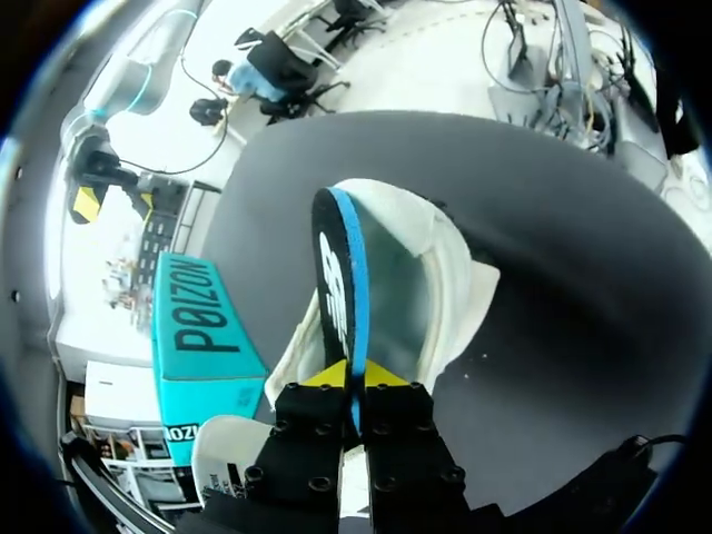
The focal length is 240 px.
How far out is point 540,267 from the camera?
5.11 inches

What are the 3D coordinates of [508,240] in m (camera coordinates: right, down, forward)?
(0.112, -0.024, 0.148)

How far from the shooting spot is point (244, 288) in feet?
1.273

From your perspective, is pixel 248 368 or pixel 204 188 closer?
pixel 248 368

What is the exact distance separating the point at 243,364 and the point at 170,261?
0.327 meters

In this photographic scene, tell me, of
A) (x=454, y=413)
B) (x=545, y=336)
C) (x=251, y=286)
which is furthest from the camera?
(x=251, y=286)

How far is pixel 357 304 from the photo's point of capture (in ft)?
0.309

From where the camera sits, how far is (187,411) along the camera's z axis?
0.701 ft

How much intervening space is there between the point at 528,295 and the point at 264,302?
1.088 feet

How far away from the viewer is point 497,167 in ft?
0.520

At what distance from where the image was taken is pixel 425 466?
0.167 ft

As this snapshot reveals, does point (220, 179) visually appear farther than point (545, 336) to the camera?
Yes

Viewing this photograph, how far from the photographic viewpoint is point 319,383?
0.303ft

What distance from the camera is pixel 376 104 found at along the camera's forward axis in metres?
1.369

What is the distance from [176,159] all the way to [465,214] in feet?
9.772

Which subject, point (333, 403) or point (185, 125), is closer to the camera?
point (333, 403)

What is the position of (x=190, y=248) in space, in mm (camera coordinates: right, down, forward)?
(-2141, -323, 2455)

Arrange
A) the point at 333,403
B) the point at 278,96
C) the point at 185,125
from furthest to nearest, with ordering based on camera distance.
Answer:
the point at 185,125, the point at 278,96, the point at 333,403

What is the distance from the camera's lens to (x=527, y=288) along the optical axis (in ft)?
0.438

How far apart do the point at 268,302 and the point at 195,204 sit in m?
2.808

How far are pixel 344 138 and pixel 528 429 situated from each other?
0.382 metres

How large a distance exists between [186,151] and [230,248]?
8.366 ft

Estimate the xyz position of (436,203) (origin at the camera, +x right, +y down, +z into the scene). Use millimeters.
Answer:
(69, -61, 190)
